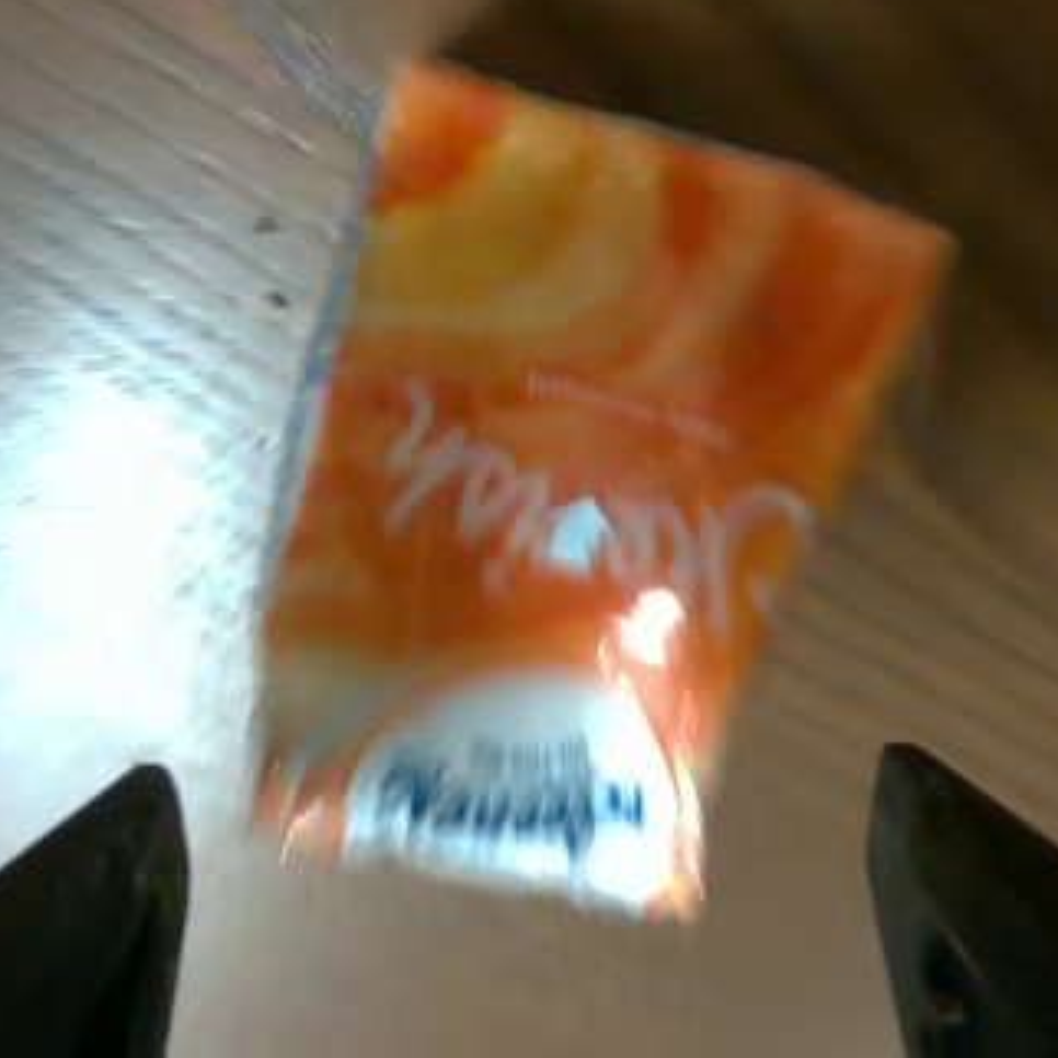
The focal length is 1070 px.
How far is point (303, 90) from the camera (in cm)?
11.2
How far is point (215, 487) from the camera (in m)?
0.128
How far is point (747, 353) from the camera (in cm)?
9.4
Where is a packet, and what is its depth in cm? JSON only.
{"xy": [606, 356], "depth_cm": 9.5}
